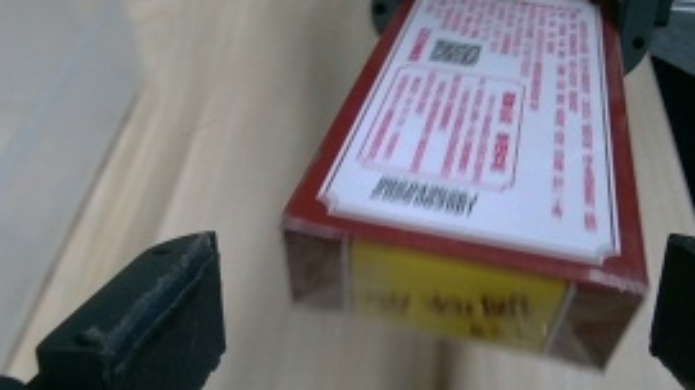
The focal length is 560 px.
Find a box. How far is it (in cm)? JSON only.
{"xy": [462, 234], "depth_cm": 9.8}
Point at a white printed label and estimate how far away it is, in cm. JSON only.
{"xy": [475, 162], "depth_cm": 11.1}
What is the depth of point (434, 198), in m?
0.104
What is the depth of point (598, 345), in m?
0.098
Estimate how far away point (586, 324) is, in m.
0.096
